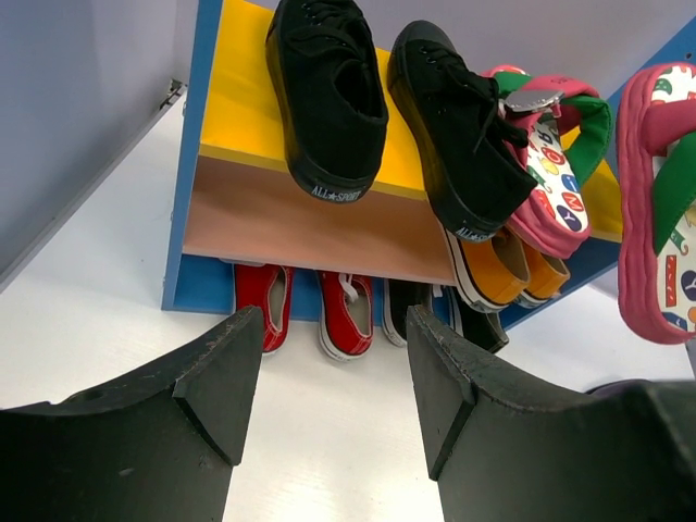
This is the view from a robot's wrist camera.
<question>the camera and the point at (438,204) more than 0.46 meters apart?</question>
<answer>no</answer>
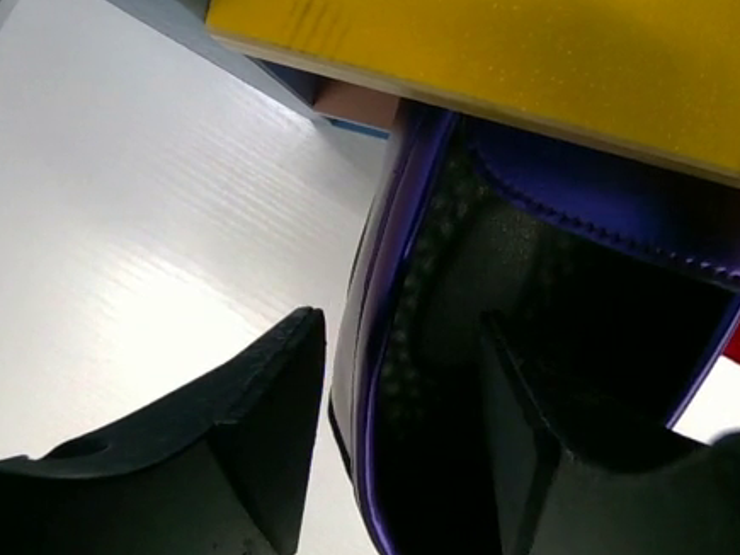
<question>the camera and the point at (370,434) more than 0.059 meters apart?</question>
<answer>yes</answer>
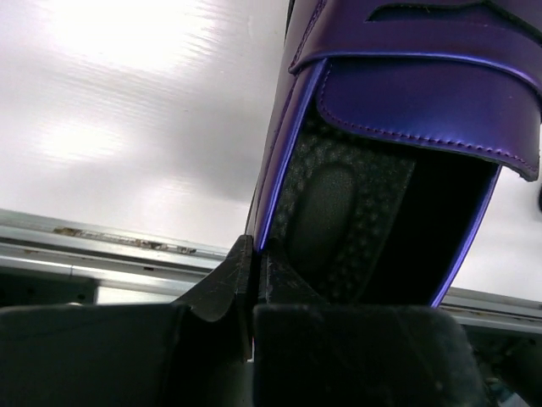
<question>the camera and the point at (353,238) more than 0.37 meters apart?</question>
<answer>no</answer>
